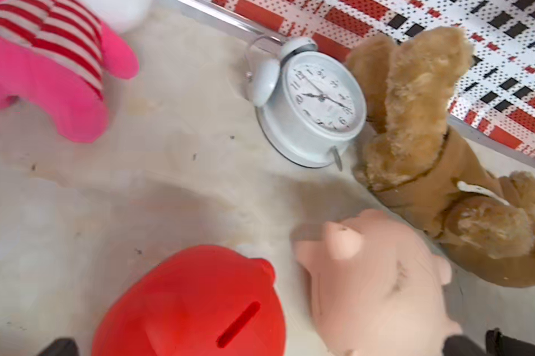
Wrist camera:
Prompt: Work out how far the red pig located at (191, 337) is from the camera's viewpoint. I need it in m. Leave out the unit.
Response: 0.192

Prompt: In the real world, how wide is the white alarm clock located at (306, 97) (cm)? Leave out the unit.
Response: 11.4

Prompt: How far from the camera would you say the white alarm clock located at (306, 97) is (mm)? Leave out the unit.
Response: 399

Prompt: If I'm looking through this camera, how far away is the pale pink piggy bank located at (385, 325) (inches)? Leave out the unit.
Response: 10.5

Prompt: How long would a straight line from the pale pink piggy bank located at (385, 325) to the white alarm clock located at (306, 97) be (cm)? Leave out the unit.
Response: 21.6

